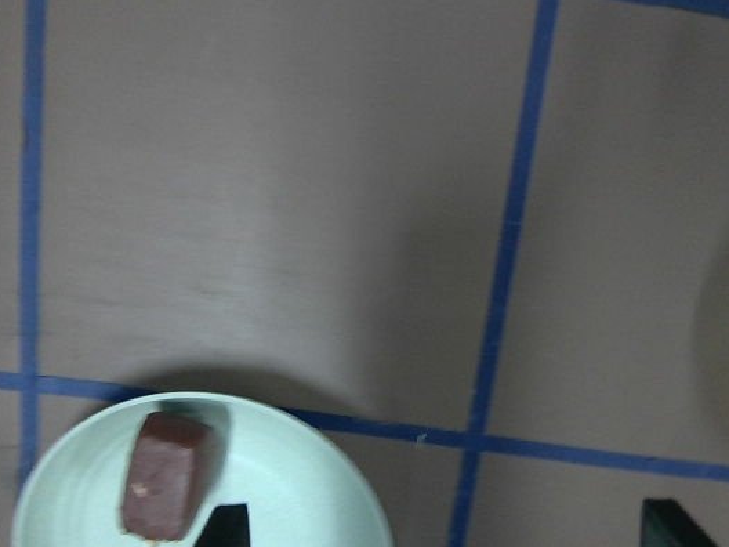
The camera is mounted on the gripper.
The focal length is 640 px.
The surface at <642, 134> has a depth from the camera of 31 centimeters.
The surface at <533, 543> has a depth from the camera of 36 centimeters.
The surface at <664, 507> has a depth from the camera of 13 centimeters.
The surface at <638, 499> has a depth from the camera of 35 centimeters.
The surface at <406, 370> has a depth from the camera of 34 centimeters.
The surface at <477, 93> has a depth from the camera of 31 centimeters.
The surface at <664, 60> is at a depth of 31 centimeters.
